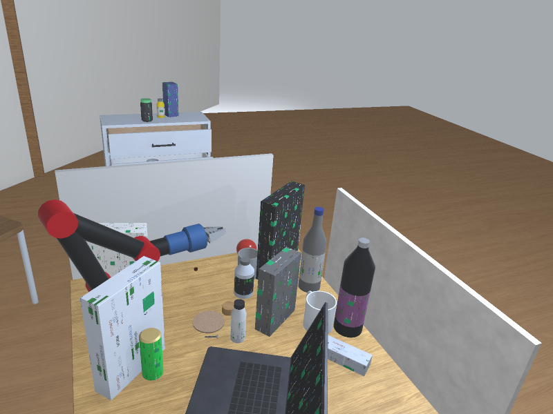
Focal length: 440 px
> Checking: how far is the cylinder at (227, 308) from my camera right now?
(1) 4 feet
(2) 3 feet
1
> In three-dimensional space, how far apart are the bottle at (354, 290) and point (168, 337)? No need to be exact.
2 feet.
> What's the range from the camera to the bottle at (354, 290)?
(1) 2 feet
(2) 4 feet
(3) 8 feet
2
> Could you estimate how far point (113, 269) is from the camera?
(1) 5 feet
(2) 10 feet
1
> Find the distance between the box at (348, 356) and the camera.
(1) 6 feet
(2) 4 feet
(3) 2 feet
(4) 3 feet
2
